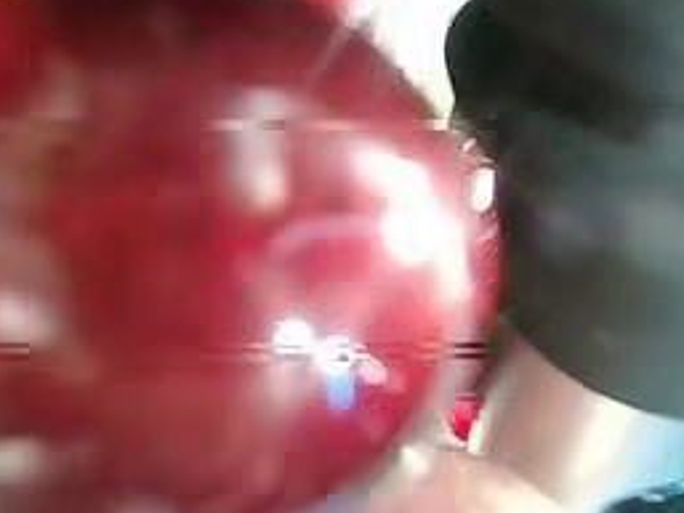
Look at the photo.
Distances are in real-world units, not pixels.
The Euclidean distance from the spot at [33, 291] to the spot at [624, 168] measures 4 centimetres.
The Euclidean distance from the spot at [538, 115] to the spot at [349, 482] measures 3 centimetres.
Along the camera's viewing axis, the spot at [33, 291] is 5 centimetres out.
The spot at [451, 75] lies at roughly 7 centimetres from the camera.
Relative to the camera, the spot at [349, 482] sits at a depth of 6 centimetres.
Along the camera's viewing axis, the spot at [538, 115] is 7 centimetres out.
